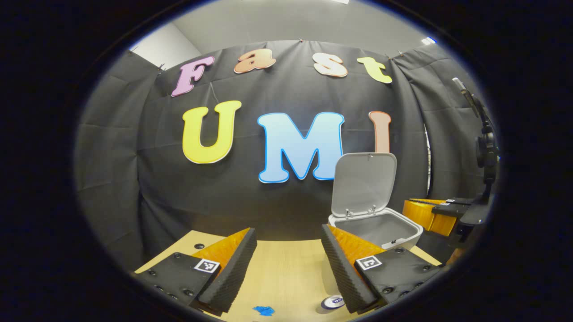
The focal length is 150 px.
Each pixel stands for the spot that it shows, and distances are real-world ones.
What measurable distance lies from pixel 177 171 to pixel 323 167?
81.4 cm

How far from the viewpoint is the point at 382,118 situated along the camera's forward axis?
66.5cm

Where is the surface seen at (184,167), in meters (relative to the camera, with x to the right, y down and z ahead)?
(-0.577, 0.036, 0.651)

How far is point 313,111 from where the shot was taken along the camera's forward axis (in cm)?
68.8

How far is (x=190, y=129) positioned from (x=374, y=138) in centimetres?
101.5

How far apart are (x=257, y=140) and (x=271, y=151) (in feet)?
0.308

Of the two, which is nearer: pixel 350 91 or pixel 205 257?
pixel 205 257

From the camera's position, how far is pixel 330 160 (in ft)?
2.125

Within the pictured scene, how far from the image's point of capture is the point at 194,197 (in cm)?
65.6

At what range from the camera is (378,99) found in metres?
0.698

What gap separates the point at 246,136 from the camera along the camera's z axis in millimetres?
656

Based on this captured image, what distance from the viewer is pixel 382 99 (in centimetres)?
69.8

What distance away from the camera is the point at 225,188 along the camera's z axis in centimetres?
65.5

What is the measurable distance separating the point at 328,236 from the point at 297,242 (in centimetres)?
70.8

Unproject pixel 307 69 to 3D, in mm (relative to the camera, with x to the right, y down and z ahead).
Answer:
(132, -669, 719)

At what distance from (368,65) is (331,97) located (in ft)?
1.996

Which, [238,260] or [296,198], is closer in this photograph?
[238,260]

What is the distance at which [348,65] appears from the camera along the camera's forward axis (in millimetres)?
737

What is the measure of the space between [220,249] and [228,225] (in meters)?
0.712

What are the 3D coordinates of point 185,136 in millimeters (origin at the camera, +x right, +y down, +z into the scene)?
(-565, -162, 637)

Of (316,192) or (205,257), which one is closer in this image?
(205,257)
